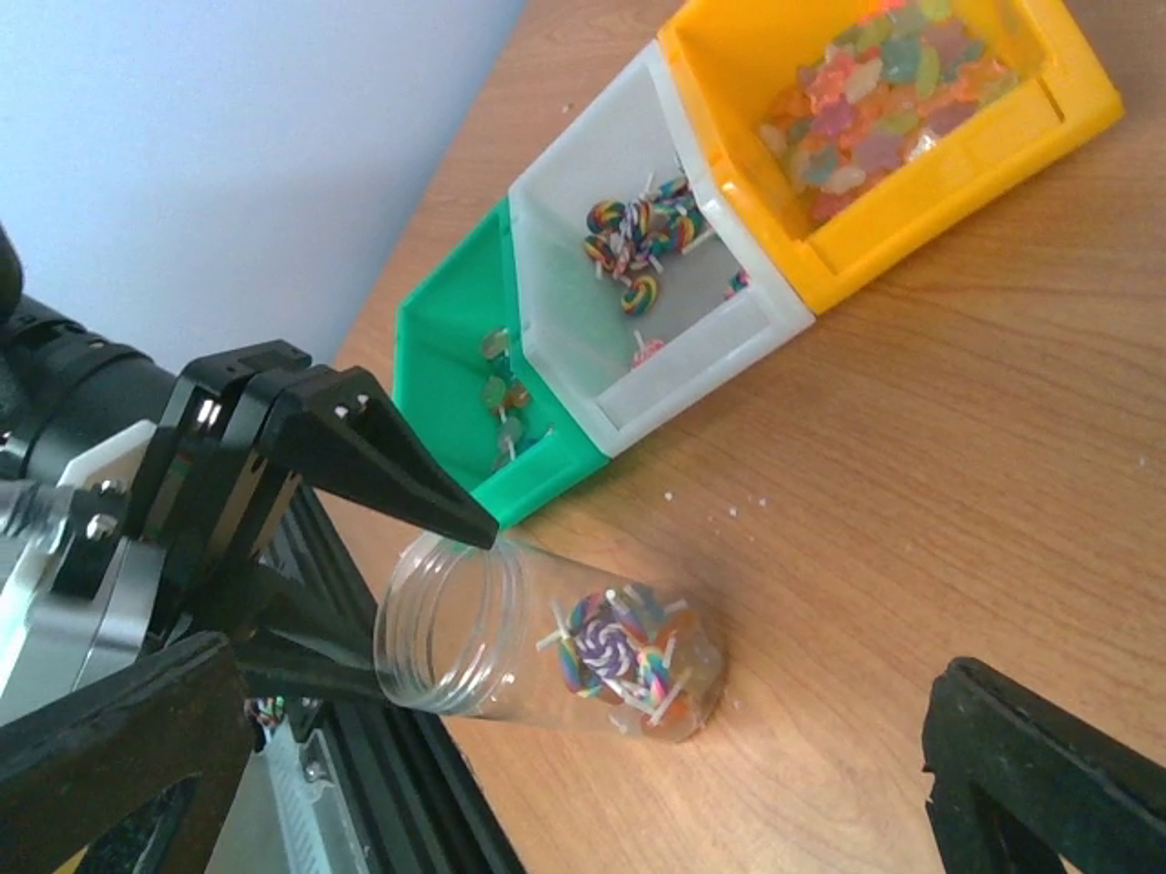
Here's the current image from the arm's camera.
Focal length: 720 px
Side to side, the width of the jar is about 58mm.
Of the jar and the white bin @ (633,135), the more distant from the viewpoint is the white bin.
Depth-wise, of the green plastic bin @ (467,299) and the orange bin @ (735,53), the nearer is the orange bin.
